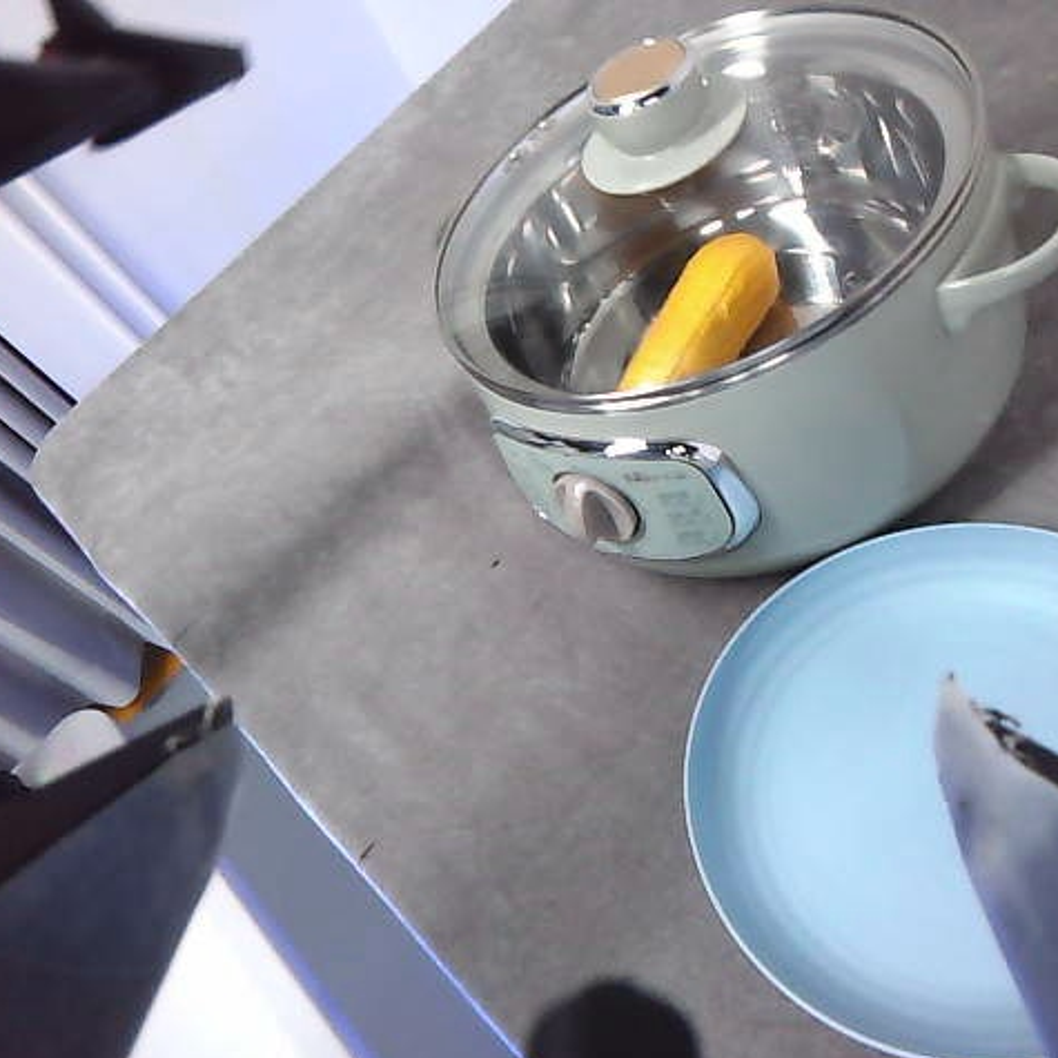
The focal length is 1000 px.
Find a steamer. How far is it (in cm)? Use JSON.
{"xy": [869, 426], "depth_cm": 37.7}
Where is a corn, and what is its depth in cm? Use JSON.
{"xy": [696, 312], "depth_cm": 45.8}
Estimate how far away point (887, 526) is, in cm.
42.8
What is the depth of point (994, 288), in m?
0.35
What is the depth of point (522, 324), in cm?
47.9
